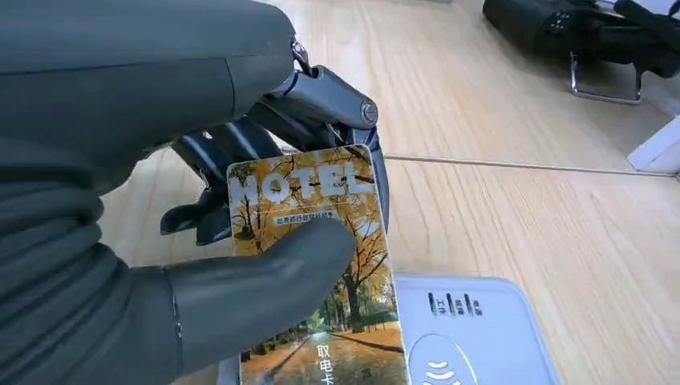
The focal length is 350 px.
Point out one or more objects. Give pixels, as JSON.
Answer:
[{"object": "yellow hotel card", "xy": [370, 275]}]

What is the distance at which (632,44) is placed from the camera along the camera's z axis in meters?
0.34

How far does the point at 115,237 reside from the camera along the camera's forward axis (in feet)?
0.53
